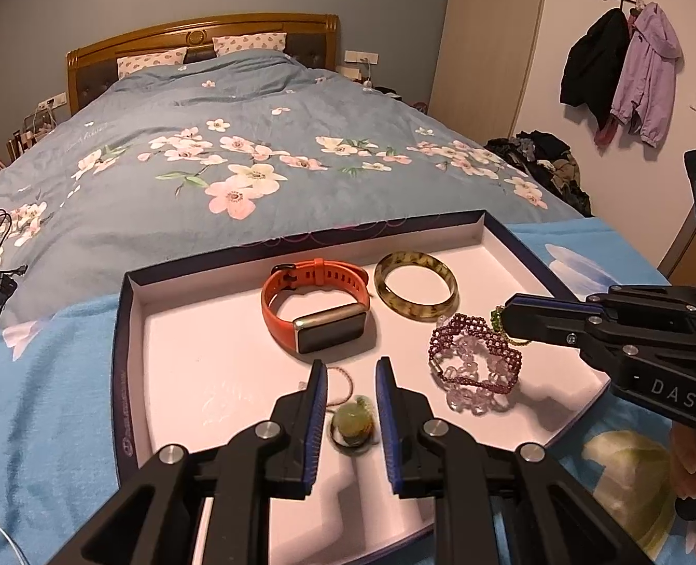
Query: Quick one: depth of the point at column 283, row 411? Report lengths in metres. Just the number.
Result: 0.093
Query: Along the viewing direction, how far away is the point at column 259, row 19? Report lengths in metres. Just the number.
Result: 1.409
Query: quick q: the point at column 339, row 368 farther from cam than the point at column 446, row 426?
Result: Yes
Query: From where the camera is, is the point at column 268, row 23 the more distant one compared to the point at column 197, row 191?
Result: Yes
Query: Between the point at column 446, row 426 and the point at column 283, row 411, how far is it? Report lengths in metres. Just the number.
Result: 0.049
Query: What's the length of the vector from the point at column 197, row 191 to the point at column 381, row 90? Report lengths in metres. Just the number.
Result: 2.154
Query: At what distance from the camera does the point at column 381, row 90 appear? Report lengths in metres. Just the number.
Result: 2.051
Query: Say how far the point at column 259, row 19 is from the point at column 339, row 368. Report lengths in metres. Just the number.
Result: 2.140
